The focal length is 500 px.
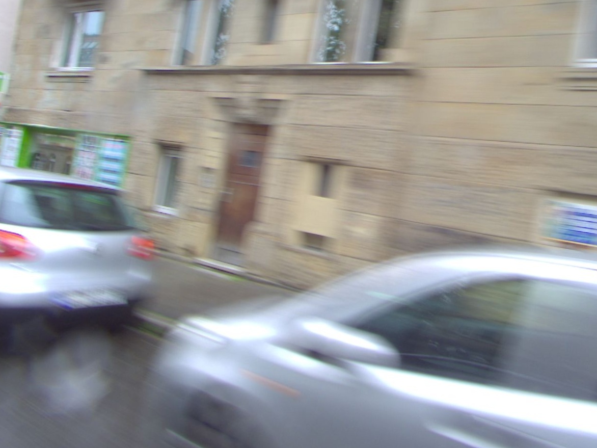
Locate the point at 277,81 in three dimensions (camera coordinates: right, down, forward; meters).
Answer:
(-0.32, -2.22, 8.25)

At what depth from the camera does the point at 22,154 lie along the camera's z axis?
13295 millimetres

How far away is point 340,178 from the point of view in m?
7.41

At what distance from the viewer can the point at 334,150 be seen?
7437 mm

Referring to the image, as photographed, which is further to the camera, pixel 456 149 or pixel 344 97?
pixel 344 97

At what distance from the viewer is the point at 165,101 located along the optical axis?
998 centimetres

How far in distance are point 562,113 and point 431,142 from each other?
5.56 ft

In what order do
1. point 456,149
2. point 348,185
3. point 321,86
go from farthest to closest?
point 321,86 > point 348,185 > point 456,149

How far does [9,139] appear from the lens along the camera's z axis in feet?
44.5

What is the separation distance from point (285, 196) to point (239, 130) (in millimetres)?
1821

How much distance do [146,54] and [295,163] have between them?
4.95 metres

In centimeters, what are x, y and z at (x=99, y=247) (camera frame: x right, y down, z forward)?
(-167, 19, 460)

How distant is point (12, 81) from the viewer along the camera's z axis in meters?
14.2

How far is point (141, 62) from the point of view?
10.9 m

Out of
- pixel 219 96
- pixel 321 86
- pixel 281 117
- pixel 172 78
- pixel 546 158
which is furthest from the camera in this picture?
pixel 172 78

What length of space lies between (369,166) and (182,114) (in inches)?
166

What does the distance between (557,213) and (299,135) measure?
13.1 ft

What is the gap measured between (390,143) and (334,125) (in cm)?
102

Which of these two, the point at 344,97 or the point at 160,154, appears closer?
the point at 344,97

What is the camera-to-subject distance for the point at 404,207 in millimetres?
6749

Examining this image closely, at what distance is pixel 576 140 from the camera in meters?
5.46

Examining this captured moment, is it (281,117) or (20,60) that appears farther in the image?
(20,60)

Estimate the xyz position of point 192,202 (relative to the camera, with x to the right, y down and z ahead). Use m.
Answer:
(-1.83, -0.38, 9.28)
